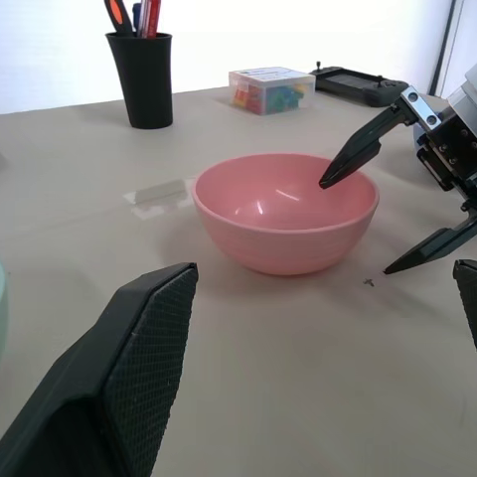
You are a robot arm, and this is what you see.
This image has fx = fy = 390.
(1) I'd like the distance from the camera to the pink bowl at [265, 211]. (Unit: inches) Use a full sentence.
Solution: The estimated depth of the pink bowl at [265, 211] from the camera is 13.3 in.
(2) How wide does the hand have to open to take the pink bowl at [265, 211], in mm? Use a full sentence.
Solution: The real-world width of the pink bowl at [265, 211] is close to 113 mm.
